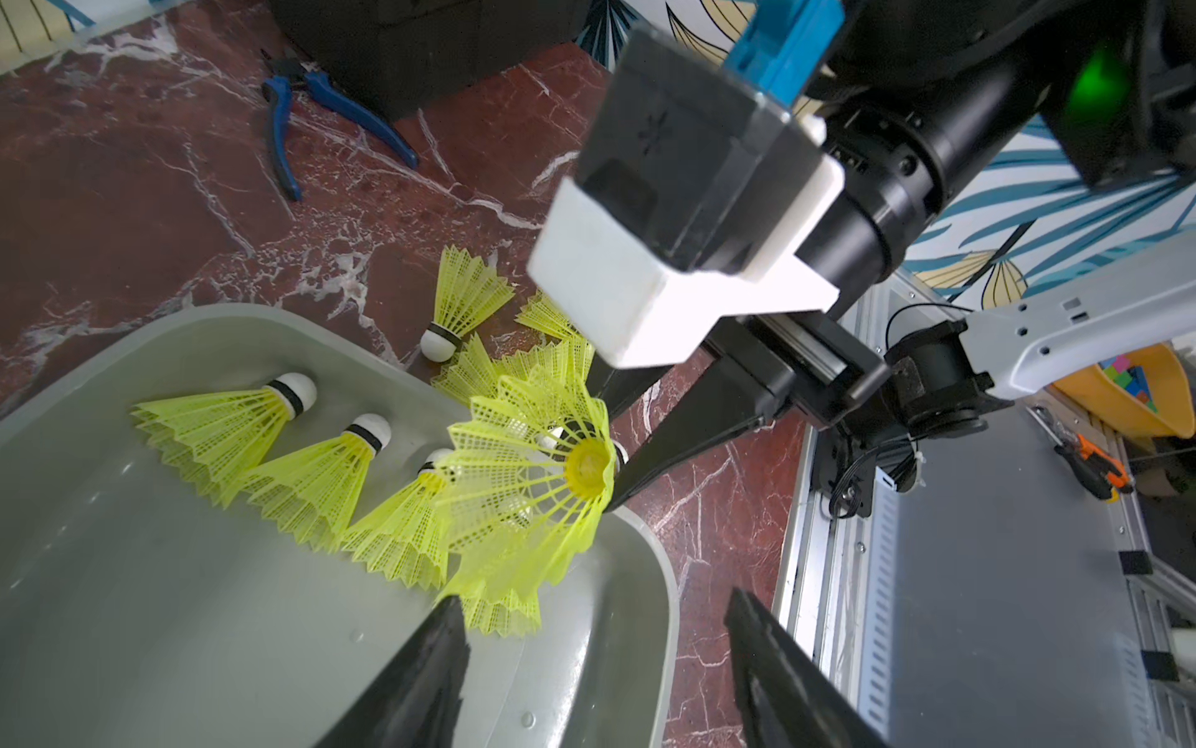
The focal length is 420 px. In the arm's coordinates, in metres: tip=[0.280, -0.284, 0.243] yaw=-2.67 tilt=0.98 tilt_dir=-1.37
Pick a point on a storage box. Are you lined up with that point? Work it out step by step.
Storage box: pixel (162, 615)
Going straight down, the gripper lands at: (475, 599)
Offset right in the image ≈ -0.166 m
Offset up in the image ≈ -0.006 m
Image right, in the arm's axes = (cos(yaw), sin(yaw)) = (cos(-2.67), sin(-2.67)) = (-0.891, -0.454)
Image up, in the arm's axes = (-sin(yaw), cos(yaw)) = (0.454, -0.891)
Move = offset right · image right + offset up · image up = -0.166 · (-0.891, -0.454) + (-0.006) · (0.454, -0.891) = (0.145, 0.081) m
Goal = tip + move = (0.280, -0.284) + (0.145, 0.081) = (0.425, -0.203) m
Distance to move = √(0.145² + 0.081²) = 0.166 m
Lined up (within 0.02 m)? 0.166 ≥ 0.02, so no
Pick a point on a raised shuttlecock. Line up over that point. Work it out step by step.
Raised shuttlecock: pixel (517, 493)
Going straight down, the gripper lands at: (475, 599)
Offset right in the image ≈ -0.012 m (measured parallel to the ground, though from here the point appears right of the landing spot)
Offset up in the image ≈ 0.032 m
Image right, in the arm's axes = (cos(yaw), sin(yaw)) = (cos(-2.67), sin(-2.67)) = (-0.891, -0.454)
Image up, in the arm's axes = (-sin(yaw), cos(yaw)) = (0.454, -0.891)
Move = offset right · image right + offset up · image up = -0.012 · (-0.891, -0.454) + 0.032 · (0.454, -0.891) = (0.025, -0.023) m
Goal = tip + move = (0.280, -0.284) + (0.025, -0.023) = (0.305, -0.307) m
Distance to move = √(0.025² + (-0.023)²) = 0.034 m
Lined up before the move (within 0.02 m)? 0.034 ≥ 0.02, so no
